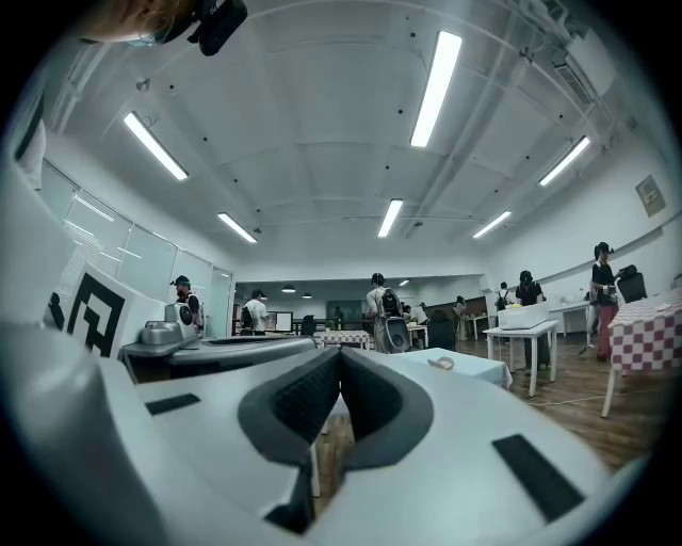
Which sits in front relative to the camera, the spot at pixel (x=318, y=166) or the spot at pixel (x=337, y=236)?
The spot at pixel (x=318, y=166) is closest.
Please compare the spot at pixel (x=297, y=294) and the spot at pixel (x=199, y=238) and say which is nearer to the camera.
It looks like the spot at pixel (x=199, y=238) is nearer.
For this image, determine the depth of the spot at pixel (x=454, y=194). No need to be exact.
I'd say 2.9 meters.
camera to the spot at pixel (x=334, y=289) distance pls
No need to be exact.
The spot at pixel (x=334, y=289) sits about 5.5 meters away.
Need depth of the spot at pixel (x=318, y=251) from the camera. No need to be exact.
Roughly 4.5 meters from the viewpoint.
How far would I have to move to get from the spot at pixel (x=297, y=294) to the spot at pixel (x=318, y=251) in a straight line? No need to be exact.
Around 1.9 meters, point to point.
